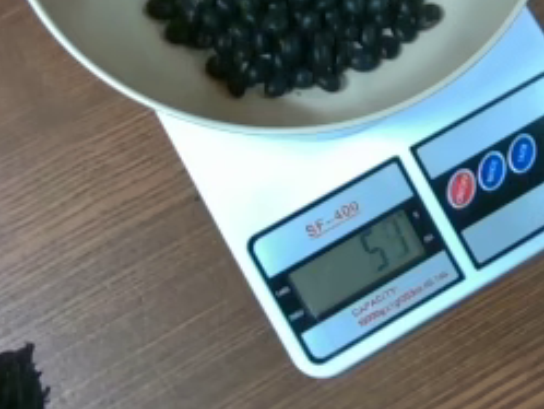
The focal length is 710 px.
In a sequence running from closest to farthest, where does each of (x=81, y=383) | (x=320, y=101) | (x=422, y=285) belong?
(x=320, y=101)
(x=422, y=285)
(x=81, y=383)

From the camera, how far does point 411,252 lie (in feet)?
0.909

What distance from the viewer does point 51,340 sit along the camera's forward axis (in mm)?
305

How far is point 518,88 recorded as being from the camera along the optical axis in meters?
0.273

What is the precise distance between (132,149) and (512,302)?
171 millimetres

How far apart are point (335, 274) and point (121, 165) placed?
10.1 centimetres

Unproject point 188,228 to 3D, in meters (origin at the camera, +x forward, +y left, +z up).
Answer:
(0.304, 0.033, -0.009)

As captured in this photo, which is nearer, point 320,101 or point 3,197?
point 320,101

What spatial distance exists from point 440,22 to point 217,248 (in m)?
0.128

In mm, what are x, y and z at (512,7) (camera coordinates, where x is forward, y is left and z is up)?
(198, -71, 58)

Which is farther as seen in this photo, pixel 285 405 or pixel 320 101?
pixel 285 405

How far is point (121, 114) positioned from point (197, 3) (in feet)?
0.225

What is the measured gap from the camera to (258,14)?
0.854 feet

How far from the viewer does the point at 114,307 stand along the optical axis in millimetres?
304

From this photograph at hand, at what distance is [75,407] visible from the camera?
0.302m

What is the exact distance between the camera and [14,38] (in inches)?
12.47

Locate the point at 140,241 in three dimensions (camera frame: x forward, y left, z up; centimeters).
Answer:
(30.5, 5.2, -1.5)

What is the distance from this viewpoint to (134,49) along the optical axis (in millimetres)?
253

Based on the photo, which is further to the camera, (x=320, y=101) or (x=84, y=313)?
(x=84, y=313)

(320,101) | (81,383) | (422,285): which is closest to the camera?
(320,101)

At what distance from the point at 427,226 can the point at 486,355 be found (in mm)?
62

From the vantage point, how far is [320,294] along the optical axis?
0.279 metres

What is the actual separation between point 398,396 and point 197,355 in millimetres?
83
